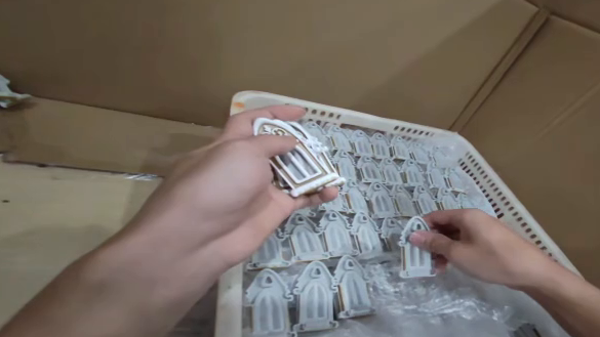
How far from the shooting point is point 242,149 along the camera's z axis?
0.18 meters

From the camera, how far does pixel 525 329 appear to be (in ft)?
0.96

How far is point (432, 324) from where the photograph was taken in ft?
0.91

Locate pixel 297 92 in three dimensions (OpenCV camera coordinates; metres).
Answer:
(0.002, -0.182, 0.638)

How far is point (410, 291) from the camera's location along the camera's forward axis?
0.32 metres

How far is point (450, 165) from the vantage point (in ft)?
1.85

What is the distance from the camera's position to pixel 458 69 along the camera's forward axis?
0.59 meters

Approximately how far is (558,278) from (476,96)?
1.805 feet

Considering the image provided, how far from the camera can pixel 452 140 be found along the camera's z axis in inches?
23.19

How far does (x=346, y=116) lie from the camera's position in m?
0.55

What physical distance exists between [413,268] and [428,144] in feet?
1.25

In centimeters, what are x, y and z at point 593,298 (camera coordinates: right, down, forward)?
(20.1, 12.1, 17.1)

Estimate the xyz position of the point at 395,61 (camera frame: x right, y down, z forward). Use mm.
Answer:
(175, -259, 597)

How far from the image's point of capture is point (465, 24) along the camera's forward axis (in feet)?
1.77

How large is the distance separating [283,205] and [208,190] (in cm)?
7.7
